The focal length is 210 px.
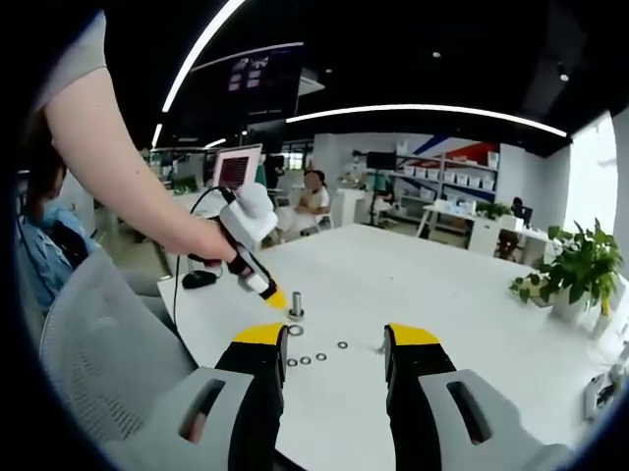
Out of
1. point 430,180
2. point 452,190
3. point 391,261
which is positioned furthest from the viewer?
point 430,180

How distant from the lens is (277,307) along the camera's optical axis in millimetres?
301

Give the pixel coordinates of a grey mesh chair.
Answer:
(99, 342)

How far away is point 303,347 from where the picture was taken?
1.144 feet

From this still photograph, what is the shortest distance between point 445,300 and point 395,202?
164.27 inches

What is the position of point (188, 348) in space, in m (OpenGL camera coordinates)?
(-0.268, -0.217, -0.282)

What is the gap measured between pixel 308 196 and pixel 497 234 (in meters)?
2.55

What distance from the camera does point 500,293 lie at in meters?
0.53

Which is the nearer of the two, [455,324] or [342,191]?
[455,324]

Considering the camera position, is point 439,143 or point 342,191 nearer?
point 342,191

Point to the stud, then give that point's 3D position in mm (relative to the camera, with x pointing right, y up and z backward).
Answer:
[297, 304], at (-68, -147, -418)

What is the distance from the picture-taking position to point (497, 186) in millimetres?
3564

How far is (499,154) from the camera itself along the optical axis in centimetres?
339.8

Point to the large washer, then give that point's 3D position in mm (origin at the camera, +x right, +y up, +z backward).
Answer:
(297, 331), at (-67, -199, -393)

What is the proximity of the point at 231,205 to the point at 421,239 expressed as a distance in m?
1.06

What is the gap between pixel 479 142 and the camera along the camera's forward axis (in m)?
3.77

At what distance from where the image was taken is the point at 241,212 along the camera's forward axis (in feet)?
0.81

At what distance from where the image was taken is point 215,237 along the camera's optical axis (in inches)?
9.13

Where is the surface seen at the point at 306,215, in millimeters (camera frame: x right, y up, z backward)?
(-276, 229, -2423)

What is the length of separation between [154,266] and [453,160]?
6008mm
